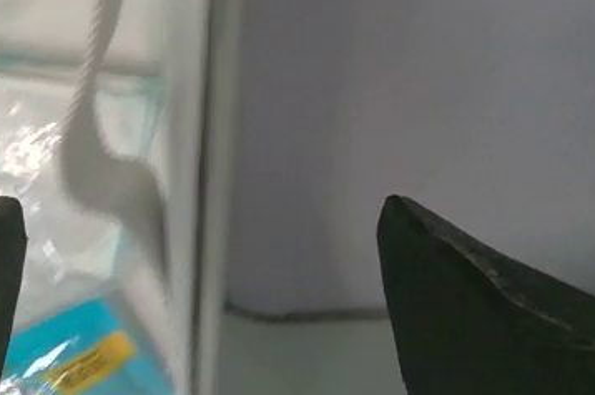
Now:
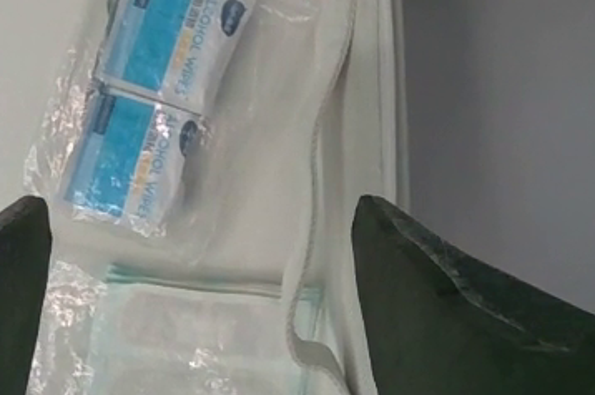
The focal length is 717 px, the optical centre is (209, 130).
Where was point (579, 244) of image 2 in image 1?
[530, 51]
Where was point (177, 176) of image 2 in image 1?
out of view
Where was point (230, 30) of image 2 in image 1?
out of view
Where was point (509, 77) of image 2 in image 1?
out of view
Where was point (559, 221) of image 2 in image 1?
[510, 16]
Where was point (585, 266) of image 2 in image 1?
[532, 80]
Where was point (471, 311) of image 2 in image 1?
on the gripper
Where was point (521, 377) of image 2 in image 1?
on the gripper
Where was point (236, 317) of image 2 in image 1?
[40, 110]
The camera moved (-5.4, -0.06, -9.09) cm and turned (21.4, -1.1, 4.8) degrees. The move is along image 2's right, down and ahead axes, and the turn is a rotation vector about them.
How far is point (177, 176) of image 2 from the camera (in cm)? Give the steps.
Same point in image 1: out of view, so can't triangulate
Estimated depth ≈ 27.6 cm
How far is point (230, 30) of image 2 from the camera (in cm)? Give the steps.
Same point in image 1: out of view, so can't triangulate
Estimated depth ≈ 27.7 cm
